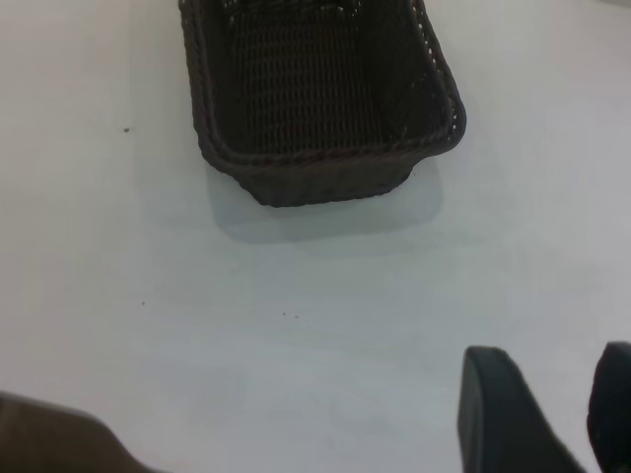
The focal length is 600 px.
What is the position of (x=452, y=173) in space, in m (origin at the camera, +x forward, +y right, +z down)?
(0.541, 0.128, -0.061)

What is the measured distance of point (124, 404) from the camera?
424mm

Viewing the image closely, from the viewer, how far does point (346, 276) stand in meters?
0.484

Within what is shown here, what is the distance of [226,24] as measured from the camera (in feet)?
1.949

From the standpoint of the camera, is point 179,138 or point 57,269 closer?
point 57,269

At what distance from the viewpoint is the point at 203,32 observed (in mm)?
475

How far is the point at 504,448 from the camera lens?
0.088m

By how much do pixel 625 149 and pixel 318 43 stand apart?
30.9cm

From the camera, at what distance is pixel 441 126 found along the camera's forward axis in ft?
1.436

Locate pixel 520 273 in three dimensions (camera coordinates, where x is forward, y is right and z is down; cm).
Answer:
(49.4, 17.2, 2.6)

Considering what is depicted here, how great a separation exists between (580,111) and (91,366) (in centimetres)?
49.5

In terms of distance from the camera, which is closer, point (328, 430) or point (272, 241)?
point (328, 430)

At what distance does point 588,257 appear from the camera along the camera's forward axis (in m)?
0.505

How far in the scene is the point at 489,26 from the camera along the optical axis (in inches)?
25.20

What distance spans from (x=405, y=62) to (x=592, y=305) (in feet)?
0.819

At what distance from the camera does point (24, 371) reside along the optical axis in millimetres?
432

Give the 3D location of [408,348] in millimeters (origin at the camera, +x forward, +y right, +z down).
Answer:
(456, 75, 81)

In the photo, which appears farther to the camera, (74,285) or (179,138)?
(179,138)

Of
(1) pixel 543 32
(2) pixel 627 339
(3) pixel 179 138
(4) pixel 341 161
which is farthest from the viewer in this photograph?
(1) pixel 543 32

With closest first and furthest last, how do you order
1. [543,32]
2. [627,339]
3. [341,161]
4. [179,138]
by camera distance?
[341,161] → [627,339] → [179,138] → [543,32]

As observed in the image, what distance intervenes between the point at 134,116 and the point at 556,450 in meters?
0.524

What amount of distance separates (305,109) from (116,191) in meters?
0.184

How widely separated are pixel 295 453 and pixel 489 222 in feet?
0.832
